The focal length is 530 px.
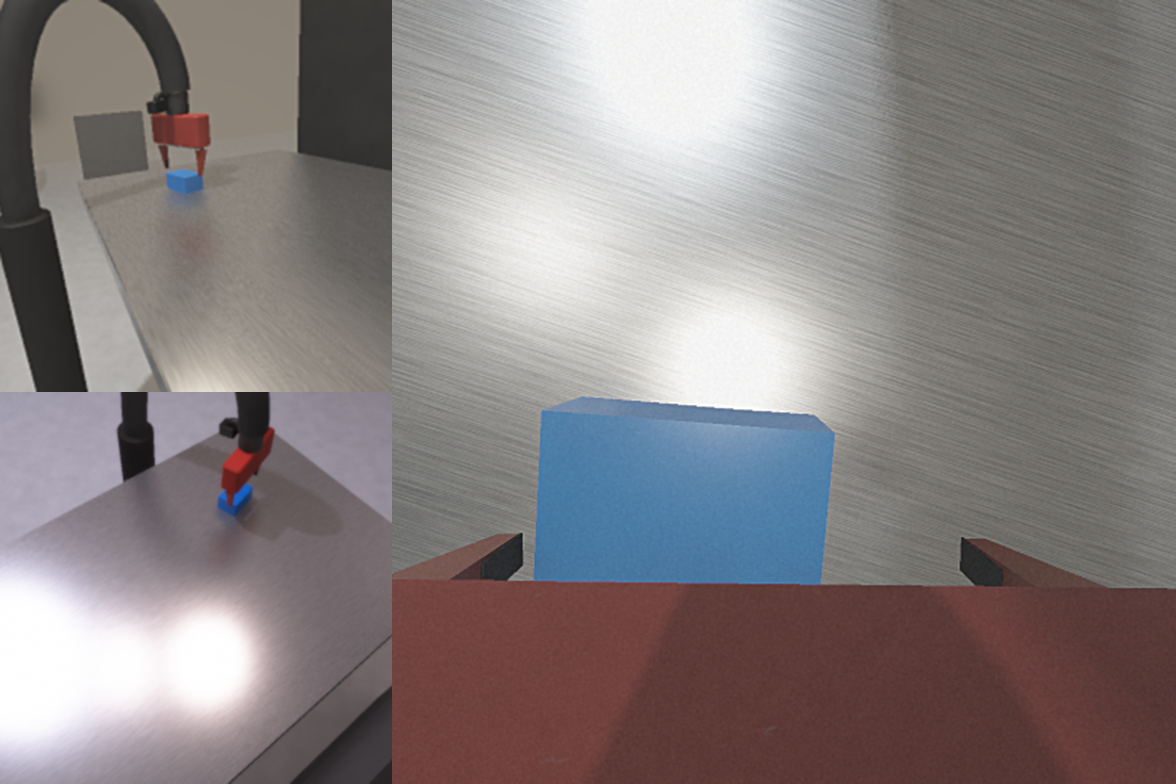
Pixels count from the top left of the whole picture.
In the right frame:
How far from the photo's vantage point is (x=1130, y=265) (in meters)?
0.17

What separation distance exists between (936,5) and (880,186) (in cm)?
5.2

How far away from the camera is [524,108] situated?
0.15 metres

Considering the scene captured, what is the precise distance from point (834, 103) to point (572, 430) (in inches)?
4.62

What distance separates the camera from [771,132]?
0.506ft

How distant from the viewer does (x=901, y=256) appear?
0.16 meters

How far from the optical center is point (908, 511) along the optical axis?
16.8cm

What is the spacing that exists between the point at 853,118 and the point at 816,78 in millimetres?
16

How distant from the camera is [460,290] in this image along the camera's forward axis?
150mm

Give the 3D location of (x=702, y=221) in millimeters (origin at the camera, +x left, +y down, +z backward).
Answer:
(24, -50, -155)

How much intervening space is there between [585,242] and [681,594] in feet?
0.40

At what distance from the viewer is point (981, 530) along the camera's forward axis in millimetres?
171

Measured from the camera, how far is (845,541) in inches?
6.58

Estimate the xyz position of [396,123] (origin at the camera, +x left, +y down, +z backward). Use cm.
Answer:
(11.2, -7.8, -14.4)

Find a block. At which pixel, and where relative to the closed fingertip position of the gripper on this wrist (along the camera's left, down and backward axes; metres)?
(681, 494), offset (0.014, -0.014, 0.003)
